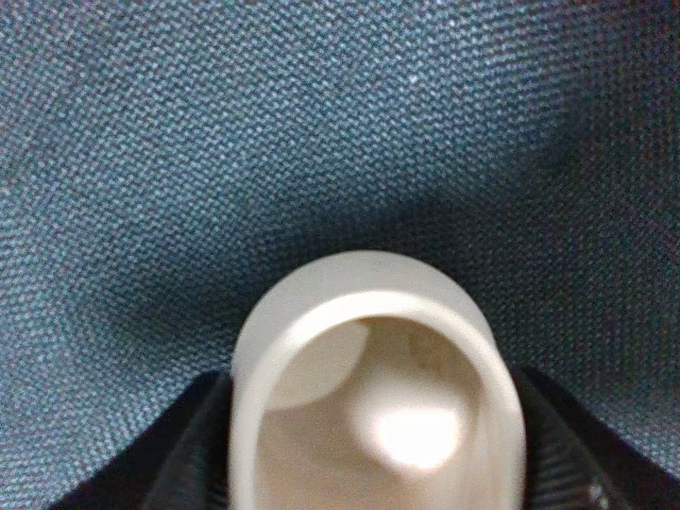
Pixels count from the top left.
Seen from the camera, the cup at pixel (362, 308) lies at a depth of 10 cm.
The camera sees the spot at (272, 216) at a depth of 13 cm.
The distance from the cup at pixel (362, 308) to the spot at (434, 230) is 4 cm.
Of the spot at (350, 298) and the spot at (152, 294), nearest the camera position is the spot at (350, 298).
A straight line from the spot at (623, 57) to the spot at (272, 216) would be 7 cm long.
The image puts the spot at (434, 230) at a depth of 13 cm.
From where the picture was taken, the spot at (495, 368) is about 10 cm away.
